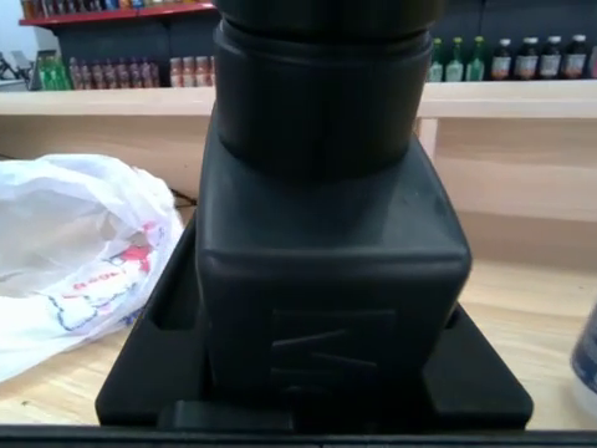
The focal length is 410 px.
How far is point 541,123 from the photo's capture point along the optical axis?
54.4 cm

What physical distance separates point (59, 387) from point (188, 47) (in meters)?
2.18

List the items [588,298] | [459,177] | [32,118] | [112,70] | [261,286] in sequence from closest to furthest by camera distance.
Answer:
[261,286]
[588,298]
[459,177]
[32,118]
[112,70]

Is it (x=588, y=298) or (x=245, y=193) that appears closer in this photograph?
(x=245, y=193)

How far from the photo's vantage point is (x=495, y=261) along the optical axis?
0.50 m

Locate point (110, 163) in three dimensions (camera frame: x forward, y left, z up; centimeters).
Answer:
(53.4, 26.0, 8.3)

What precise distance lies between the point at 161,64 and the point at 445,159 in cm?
207.1

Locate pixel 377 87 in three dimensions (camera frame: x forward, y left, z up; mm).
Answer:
(56, -11, 19)

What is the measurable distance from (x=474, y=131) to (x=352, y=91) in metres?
0.57

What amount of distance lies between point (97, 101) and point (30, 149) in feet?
1.04

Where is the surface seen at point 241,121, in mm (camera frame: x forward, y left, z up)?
(61, 9, 16)

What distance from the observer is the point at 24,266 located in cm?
49.9

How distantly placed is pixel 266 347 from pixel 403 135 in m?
0.04

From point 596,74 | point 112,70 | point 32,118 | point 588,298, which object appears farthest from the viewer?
point 112,70

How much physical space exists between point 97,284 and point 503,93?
521 mm

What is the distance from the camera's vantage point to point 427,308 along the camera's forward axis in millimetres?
60

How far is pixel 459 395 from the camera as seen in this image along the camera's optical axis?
0.07m

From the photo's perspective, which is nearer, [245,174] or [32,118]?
[245,174]

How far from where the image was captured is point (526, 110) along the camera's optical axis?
1.500 ft

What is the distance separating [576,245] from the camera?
1.727 ft

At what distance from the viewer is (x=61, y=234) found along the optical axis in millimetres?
554

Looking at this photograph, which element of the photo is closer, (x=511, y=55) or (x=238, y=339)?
(x=238, y=339)

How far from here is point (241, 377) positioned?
66 millimetres
